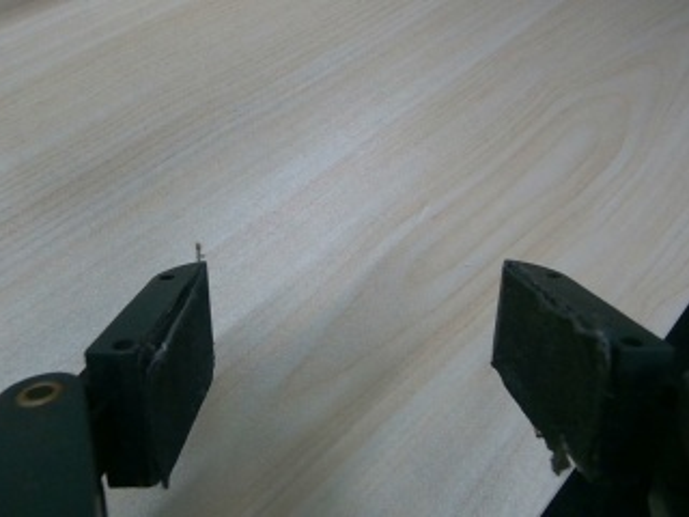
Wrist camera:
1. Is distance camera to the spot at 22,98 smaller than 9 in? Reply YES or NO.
YES
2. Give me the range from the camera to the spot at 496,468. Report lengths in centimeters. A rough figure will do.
12 cm, roughly.
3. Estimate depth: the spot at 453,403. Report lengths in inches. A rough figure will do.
That's 5 in.
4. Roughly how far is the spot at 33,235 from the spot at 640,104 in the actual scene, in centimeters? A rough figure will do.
Best guess: 22 cm.
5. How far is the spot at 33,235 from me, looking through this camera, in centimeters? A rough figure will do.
Its depth is about 12 cm.
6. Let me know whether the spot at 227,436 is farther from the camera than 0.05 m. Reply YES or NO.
YES
